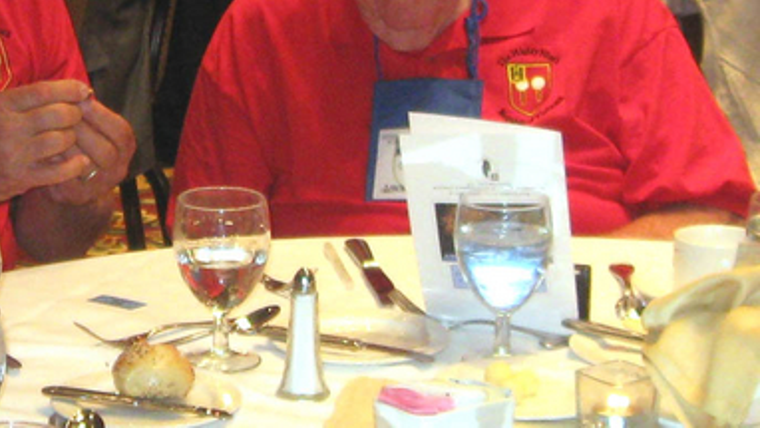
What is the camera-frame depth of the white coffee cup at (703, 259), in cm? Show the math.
Edges: (672, 240), (742, 239)
True size across the line of sight ≈ 6.1 cm
Apparent size = √((742 - 672)² + (240 - 239)²) = 70 px
Focal length ≈ 2840 px
Depth = focal length · true size / apparent size = 2840 · 6.1 / 70 = 247.5 cm
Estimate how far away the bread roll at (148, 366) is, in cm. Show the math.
Edges: (111, 370), (194, 370)
True size across the line of sight ≈ 6.7 cm
Apparent size = 194 - 111 = 83 px
Depth = focal length · true size / apparent size = 2840 · 6.7 / 83 = 229.3 cm
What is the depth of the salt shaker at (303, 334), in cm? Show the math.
Edges: (311, 269), (296, 400)
True size across the line of sight ≈ 10.9 cm
Apparent size = √((311 - 296)² + (400 - 269)²) = 132 px
Depth = focal length · true size / apparent size = 2840 · 10.9 / 132 = 234.5 cm
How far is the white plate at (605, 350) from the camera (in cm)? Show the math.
Edges: (568, 346), (642, 359)
True size across the line of sight ≈ 6.4 cm
Apparent size = √((642 - 568)² + (359 - 346)²) = 75 px
Depth = focal length · true size / apparent size = 2840 · 6.4 / 75 = 242.3 cm
